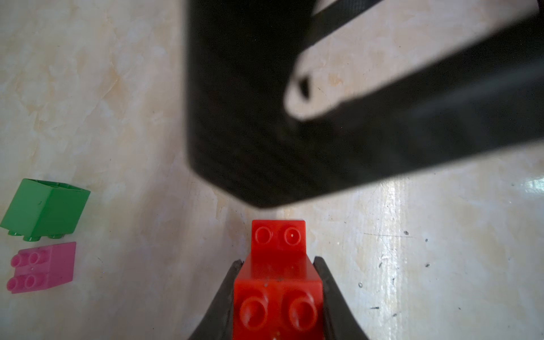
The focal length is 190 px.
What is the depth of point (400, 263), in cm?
15.0
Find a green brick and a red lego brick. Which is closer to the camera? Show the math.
Green brick: pixel (48, 204), depth ≈ 15.8 cm
Red lego brick: pixel (278, 285), depth ≈ 6.6 cm
Comparison: 6.6 < 15.8
Answer: red lego brick
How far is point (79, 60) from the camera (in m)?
0.222
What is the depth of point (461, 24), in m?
0.189
